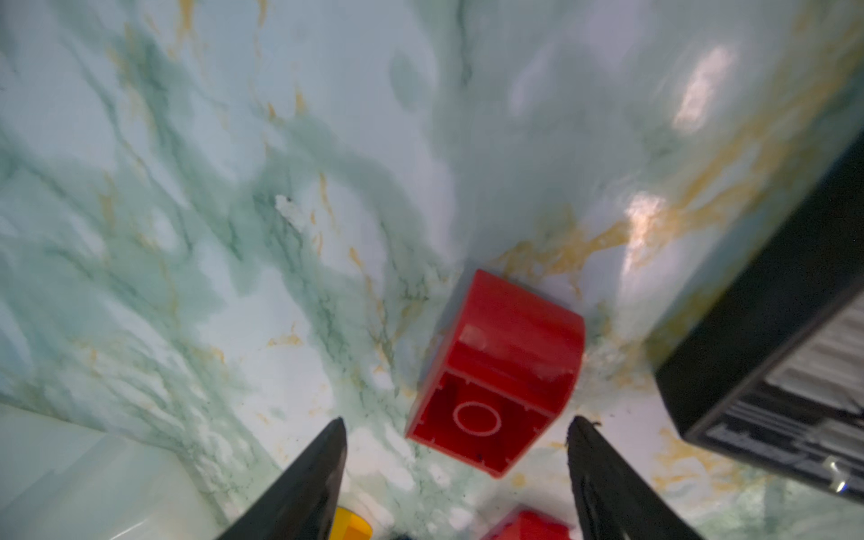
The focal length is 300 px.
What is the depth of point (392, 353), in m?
0.108
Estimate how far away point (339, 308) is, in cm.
10.3
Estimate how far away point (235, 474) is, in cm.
18.2
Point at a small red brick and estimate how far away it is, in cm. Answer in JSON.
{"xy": [509, 345], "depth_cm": 7.3}
